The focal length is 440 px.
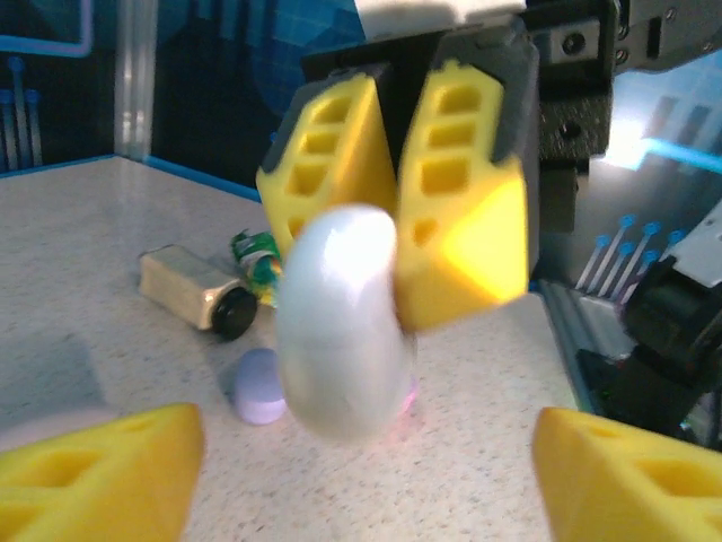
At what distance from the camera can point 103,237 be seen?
0.471 metres

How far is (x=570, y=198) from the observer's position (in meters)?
0.138

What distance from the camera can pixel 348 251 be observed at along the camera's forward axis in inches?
2.96

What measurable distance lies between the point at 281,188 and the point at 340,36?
62.7 cm

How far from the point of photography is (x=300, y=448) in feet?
0.954

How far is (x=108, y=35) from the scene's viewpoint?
0.669m

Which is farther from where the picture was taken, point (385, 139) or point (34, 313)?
point (34, 313)

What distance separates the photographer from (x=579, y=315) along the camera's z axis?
0.607 m

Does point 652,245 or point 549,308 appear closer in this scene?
point 549,308

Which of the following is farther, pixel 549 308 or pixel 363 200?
pixel 549 308

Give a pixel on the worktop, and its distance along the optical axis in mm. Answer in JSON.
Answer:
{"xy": [103, 248], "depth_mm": 450}

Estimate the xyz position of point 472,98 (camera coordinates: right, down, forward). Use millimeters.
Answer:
(26, -41, 103)

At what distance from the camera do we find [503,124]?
0.092m

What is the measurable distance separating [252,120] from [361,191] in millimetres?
674

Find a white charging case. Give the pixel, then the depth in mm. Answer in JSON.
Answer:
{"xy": [339, 339], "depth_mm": 73}

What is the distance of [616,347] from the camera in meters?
0.546

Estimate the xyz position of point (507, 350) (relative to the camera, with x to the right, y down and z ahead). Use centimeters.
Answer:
(15.8, 8.7, 47.4)

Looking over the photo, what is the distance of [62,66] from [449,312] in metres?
0.745

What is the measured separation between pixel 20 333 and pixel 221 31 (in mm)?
553
